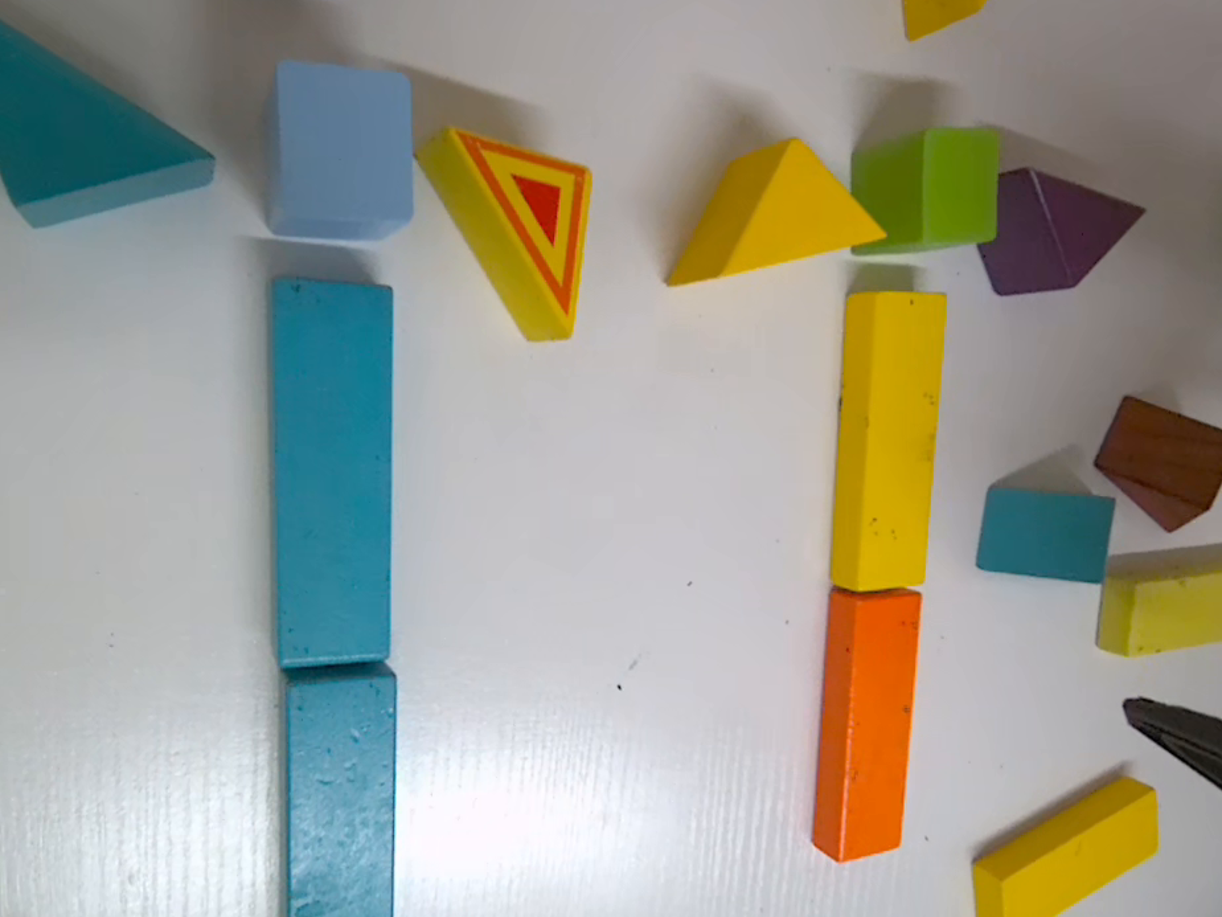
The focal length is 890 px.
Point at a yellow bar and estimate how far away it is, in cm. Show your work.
Pixel: (894, 324)
Edges: (838, 439), (936, 445)
Apparent span = √((936 - 838)² + (445 - 439)²) = 98 px
True span ≈ 3.3 cm
Depth = focal length × true span / apparent span = 890 × 3.3 / 98 = 30.0 cm
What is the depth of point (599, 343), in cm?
25.7
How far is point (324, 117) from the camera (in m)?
0.192
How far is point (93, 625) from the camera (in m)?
0.218
